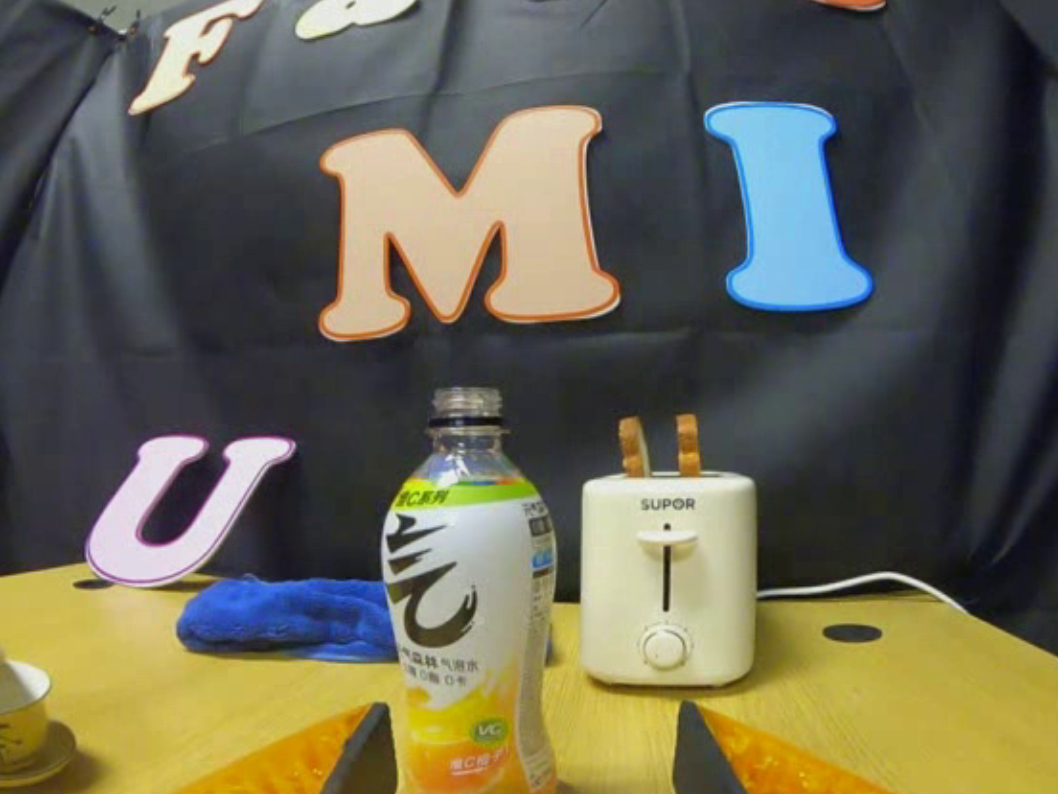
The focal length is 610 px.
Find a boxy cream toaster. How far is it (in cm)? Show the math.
Pixel: (666, 576)
Edge pixels: (579, 567), (754, 567)
Apparent size = 754 - 579 = 175 px
Actual size ≈ 12.4 cm
Distance from the camera = focal length · actual size / apparent size = 610 · 12.4 / 175 = 43.2 cm
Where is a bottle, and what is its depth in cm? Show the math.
Pixel: (468, 547)
Edge pixels: (392, 618), (549, 616)
Apparent size = √((549 - 392)² + (618 - 616)²) = 157 px
Actual size ≈ 5.6 cm
Distance from the camera = focal length · actual size / apparent size = 610 · 5.6 / 157 = 21.8 cm
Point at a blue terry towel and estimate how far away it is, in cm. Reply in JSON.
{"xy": [315, 618], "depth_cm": 46.5}
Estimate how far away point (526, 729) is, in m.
0.213
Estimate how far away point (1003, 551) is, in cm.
54.9
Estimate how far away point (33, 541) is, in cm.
89.1
